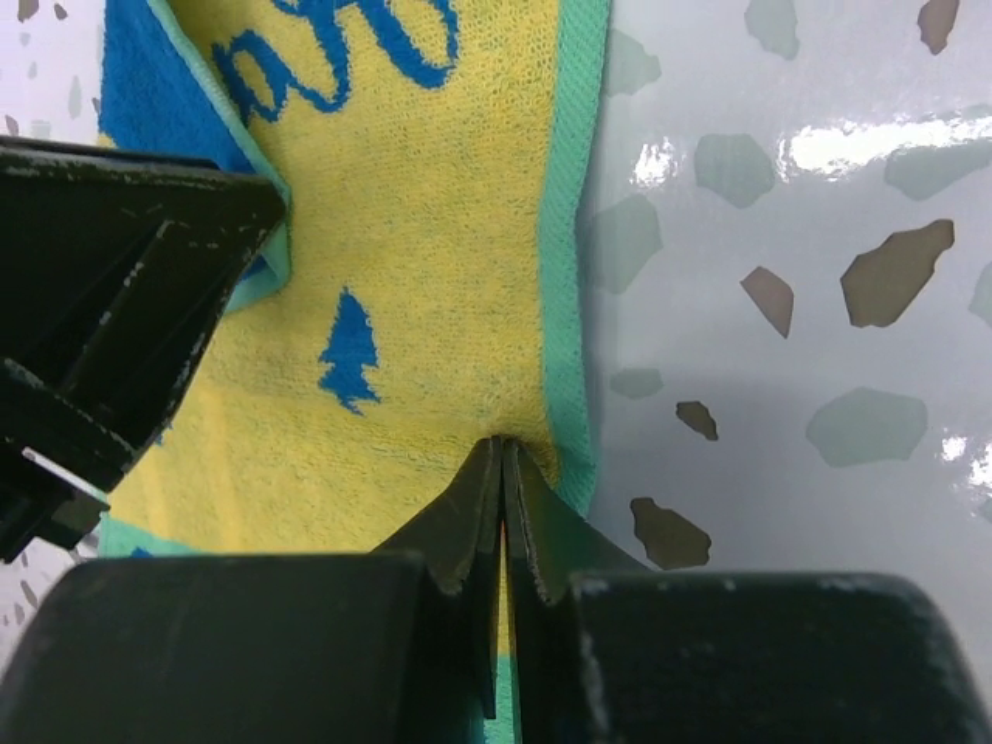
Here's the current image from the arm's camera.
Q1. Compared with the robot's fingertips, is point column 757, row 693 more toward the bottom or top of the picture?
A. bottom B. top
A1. A. bottom

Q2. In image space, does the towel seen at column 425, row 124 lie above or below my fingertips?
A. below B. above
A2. B. above

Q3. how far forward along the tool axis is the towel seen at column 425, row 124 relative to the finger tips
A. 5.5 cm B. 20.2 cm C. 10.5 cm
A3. A. 5.5 cm

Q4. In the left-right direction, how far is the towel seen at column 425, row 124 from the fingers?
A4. left 1.8 cm

